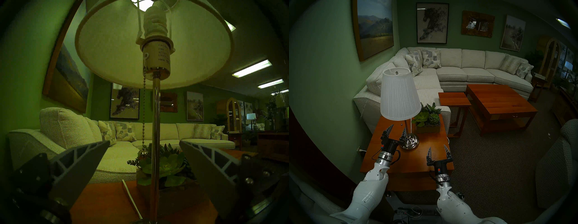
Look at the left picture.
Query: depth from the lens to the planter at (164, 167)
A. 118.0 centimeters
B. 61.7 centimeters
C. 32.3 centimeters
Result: C.
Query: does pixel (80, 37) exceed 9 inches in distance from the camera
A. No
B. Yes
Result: A.
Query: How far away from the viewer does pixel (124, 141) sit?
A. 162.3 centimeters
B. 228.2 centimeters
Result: B.
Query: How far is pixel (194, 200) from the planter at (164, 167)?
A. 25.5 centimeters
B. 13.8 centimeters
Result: B.
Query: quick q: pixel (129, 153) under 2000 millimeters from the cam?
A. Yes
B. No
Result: A.
